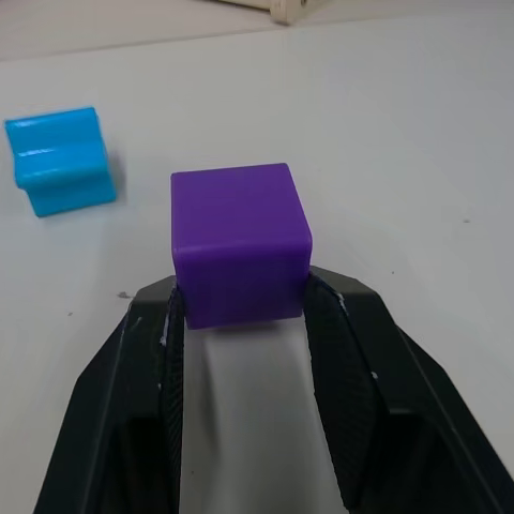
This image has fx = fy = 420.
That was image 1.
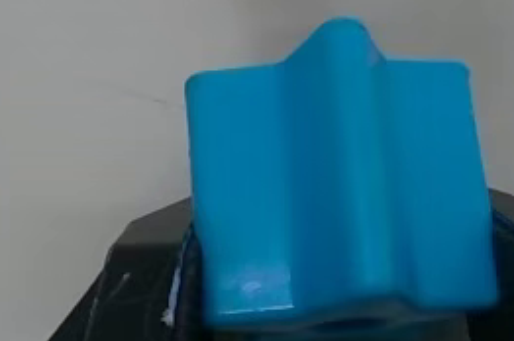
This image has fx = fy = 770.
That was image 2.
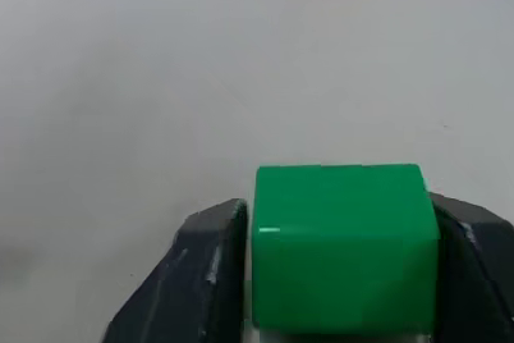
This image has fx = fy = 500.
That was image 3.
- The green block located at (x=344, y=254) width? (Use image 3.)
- 2.9 centimetres
